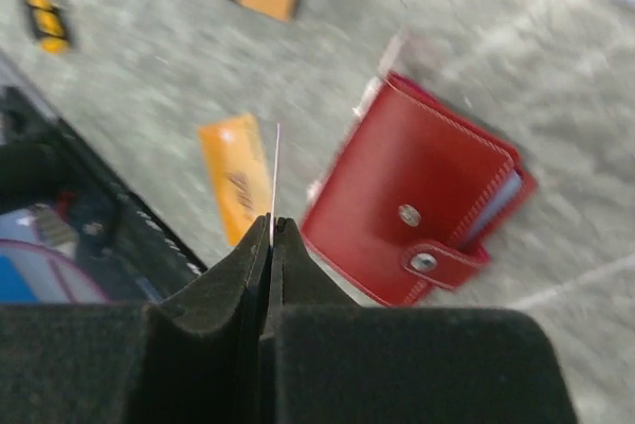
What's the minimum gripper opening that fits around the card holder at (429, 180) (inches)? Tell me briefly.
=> Just about 3.1 inches.
